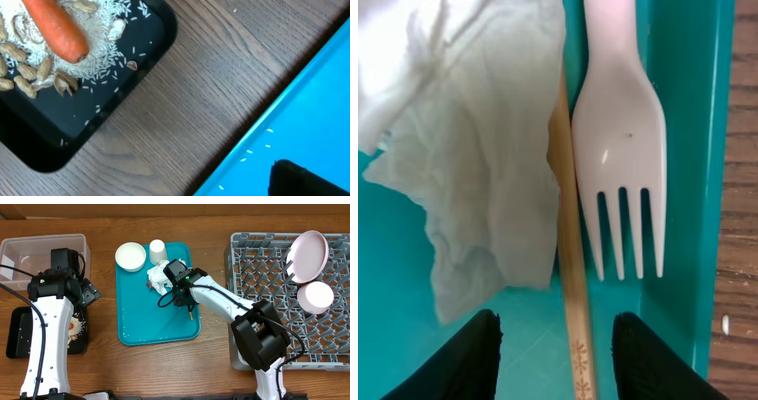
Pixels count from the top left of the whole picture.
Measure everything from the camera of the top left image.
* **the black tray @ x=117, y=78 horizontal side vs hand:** left
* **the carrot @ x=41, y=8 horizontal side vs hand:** left
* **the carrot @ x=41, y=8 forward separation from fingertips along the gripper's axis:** 7in
